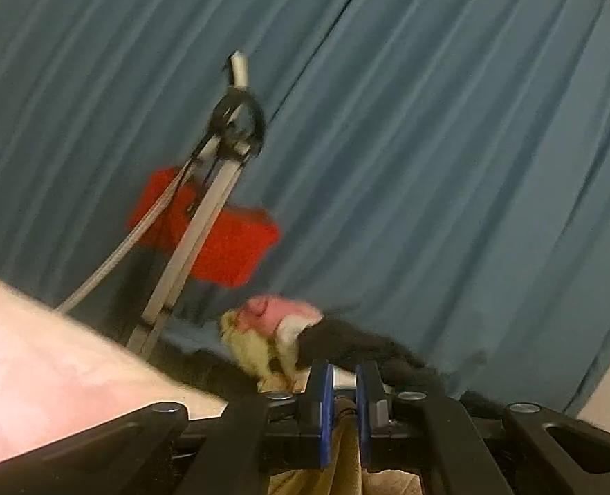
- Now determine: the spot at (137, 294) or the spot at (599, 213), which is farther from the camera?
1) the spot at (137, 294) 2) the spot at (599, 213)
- 2
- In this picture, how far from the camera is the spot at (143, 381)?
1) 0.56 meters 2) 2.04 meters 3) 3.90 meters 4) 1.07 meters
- 1
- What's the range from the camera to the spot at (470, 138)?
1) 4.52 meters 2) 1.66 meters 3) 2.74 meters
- 2
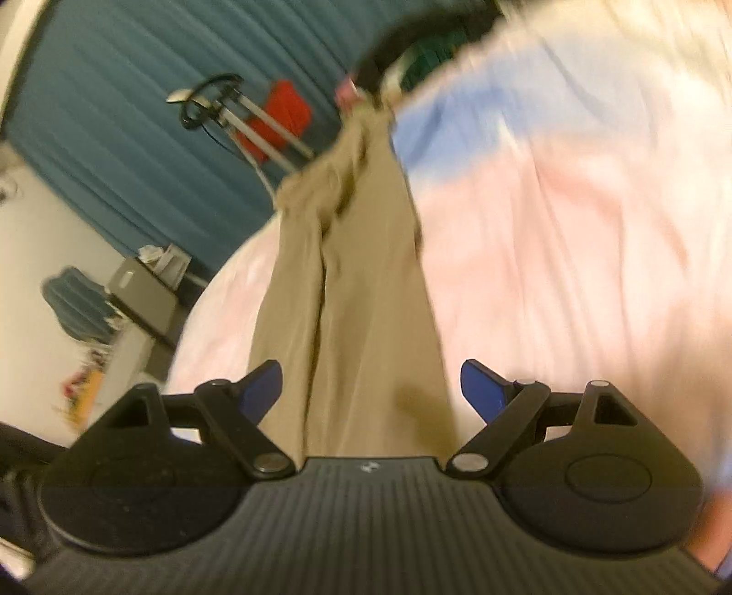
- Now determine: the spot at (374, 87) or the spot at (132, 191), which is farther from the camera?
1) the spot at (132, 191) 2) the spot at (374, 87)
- 1
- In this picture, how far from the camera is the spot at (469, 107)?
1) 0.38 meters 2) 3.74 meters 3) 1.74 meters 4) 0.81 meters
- 1
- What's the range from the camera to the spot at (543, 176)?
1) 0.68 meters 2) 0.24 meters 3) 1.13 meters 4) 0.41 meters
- 2
